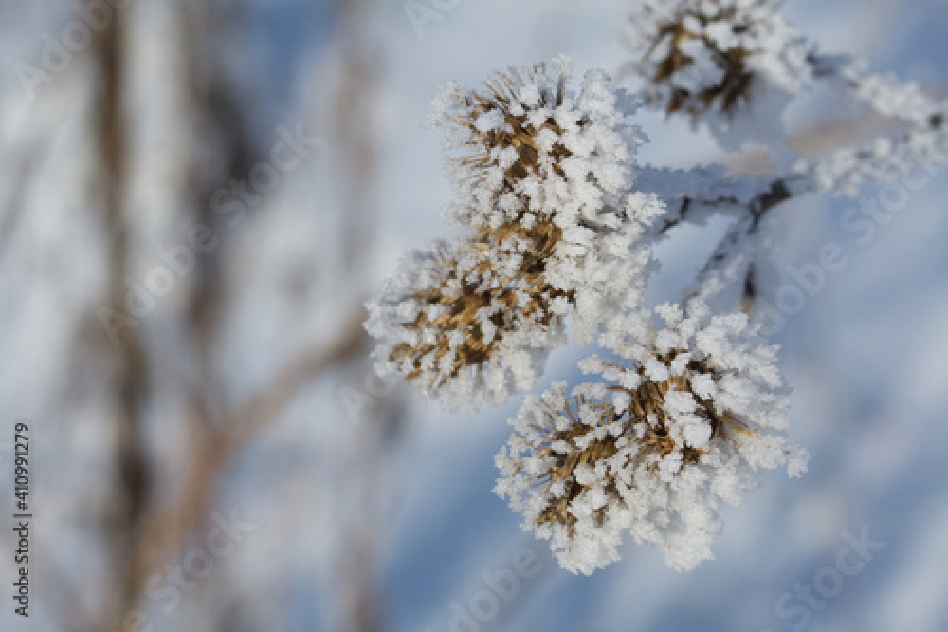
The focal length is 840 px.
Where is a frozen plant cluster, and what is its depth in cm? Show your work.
Position in the image: (520, 236)
Edge pixels: (444, 399), (600, 73)
Size in the image = √((600 - 444)² + (399 - 73)²) = 361 px
Actual size ≈ 5.0 cm
Depth = focal length · actual size / size in the image = 840 · 5.0 / 361 = 11.6 cm
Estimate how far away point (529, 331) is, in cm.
12.3
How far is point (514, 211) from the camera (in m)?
0.12
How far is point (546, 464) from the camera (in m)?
0.12
